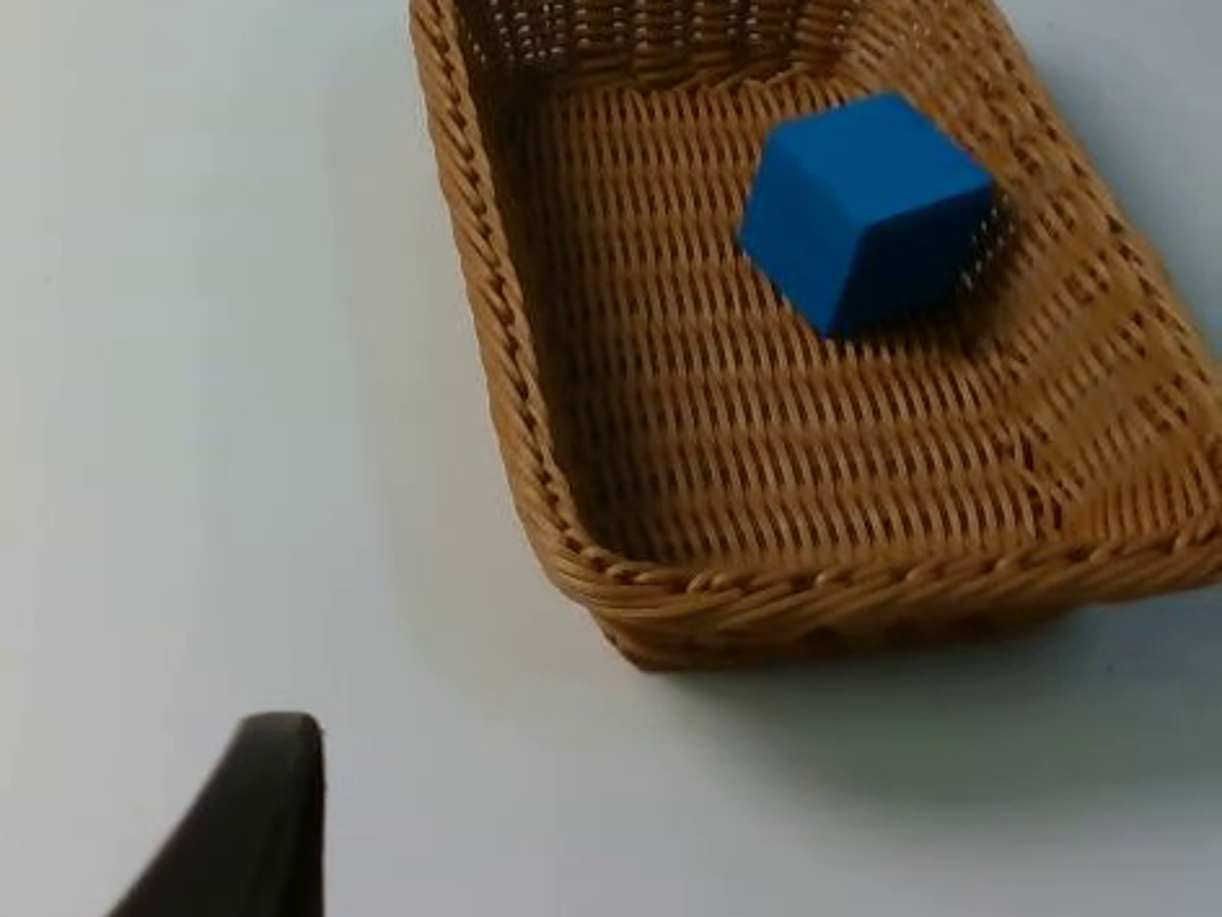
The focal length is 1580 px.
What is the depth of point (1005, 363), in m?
0.509
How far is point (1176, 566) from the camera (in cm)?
39.8
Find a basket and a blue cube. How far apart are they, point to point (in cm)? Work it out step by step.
Basket: pixel (472, 237), depth ≈ 47.5 cm
Blue cube: pixel (866, 211), depth ≈ 48.5 cm
Gap in the image plane ≈ 12.0 cm
Depth gap = 48.5 - 47.5 = 1.0 cm
Straight-line distance = √(gap in the image plane² + depth gap²) = √(12.0² + 1.0²) = 12.0 cm
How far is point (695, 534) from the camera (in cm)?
47.0
